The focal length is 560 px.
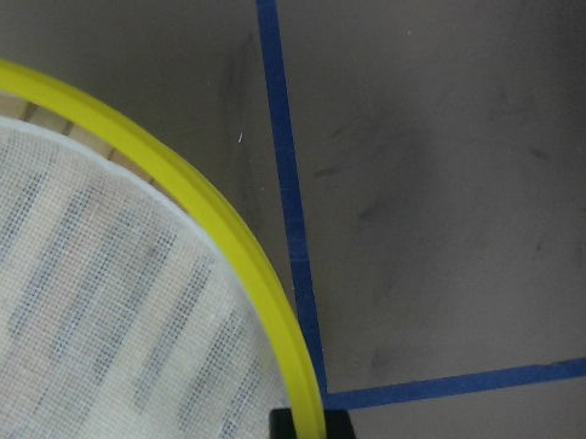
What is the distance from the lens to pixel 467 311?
294mm

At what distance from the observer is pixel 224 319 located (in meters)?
0.164

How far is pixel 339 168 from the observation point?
28.8 cm

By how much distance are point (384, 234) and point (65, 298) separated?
0.555 ft

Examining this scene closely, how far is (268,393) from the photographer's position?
16.3cm

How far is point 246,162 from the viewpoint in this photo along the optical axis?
285mm

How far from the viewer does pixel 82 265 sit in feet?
0.548

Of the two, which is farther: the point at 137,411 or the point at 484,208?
the point at 484,208

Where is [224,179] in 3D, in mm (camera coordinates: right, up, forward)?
(-35, 20, 285)

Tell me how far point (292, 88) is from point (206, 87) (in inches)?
1.71

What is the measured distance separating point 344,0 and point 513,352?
20.2 centimetres

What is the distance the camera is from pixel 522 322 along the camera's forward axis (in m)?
0.296

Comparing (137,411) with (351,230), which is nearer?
(137,411)

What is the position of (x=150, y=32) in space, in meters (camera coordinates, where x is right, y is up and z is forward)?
(-0.071, 0.094, 0.281)

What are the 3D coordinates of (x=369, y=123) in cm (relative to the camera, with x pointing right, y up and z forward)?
(3.9, 4.9, 28.9)

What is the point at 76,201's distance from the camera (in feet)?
0.531

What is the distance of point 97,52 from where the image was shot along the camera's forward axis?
0.280 metres

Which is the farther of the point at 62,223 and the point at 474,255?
the point at 474,255

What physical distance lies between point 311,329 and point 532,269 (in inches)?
4.68

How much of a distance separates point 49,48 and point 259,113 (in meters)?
0.110

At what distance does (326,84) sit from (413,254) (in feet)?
0.322
